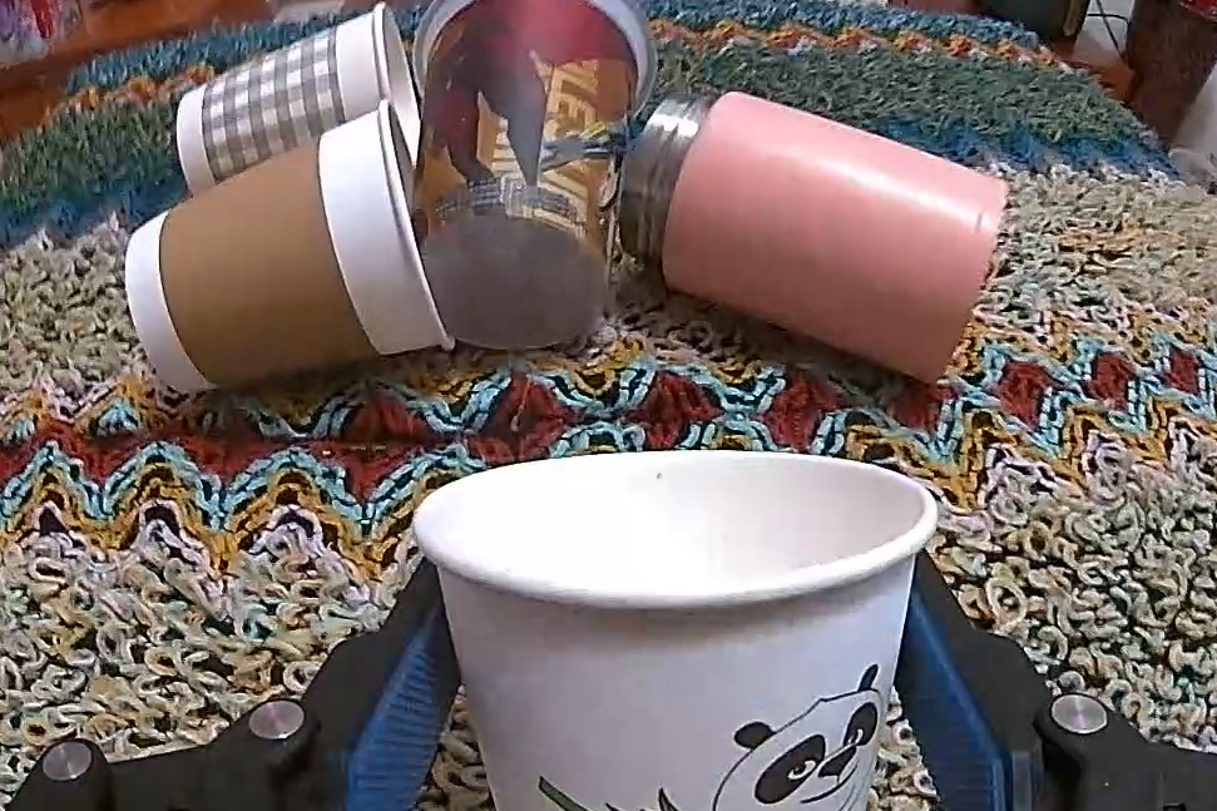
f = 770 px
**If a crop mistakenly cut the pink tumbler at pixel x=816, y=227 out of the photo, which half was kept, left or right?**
left

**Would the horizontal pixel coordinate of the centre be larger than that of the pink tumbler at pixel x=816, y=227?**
no

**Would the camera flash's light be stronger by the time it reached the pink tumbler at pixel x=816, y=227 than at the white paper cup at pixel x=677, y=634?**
no

